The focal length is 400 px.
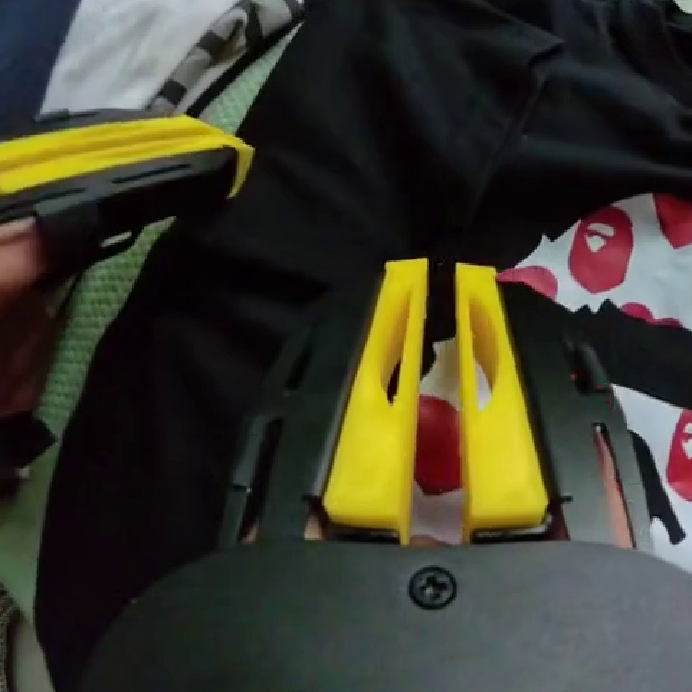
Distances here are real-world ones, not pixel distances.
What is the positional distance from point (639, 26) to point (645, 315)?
18.2 centimetres

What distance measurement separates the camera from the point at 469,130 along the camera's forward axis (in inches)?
5.98

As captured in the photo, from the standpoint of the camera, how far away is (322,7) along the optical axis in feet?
0.594

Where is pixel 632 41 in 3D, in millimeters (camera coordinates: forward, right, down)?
(143, 156, -174)

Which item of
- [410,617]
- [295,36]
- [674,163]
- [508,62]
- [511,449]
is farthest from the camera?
[295,36]

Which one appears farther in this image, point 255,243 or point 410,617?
point 255,243

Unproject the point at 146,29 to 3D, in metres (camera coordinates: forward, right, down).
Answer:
(0.164, -0.121, -0.159)

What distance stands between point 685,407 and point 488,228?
0.363ft

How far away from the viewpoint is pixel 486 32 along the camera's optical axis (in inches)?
6.35

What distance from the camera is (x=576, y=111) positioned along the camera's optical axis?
14.6 cm

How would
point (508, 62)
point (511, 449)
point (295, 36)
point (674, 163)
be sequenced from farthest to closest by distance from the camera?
point (295, 36) → point (508, 62) → point (674, 163) → point (511, 449)

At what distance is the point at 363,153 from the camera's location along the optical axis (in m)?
0.161

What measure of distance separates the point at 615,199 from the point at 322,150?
0.133 m

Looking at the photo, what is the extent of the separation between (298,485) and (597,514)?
0.051 meters

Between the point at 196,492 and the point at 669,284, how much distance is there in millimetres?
213

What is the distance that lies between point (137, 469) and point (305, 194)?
0.442 feet

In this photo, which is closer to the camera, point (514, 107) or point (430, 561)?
point (430, 561)

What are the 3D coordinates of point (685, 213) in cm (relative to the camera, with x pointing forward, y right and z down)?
(12.7, 14.9, -5.5)

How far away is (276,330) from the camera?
0.159 metres

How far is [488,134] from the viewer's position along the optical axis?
5.90 inches

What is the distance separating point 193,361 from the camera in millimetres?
166

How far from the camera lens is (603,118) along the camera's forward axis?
0.469 feet

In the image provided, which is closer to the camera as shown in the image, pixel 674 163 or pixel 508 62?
pixel 674 163
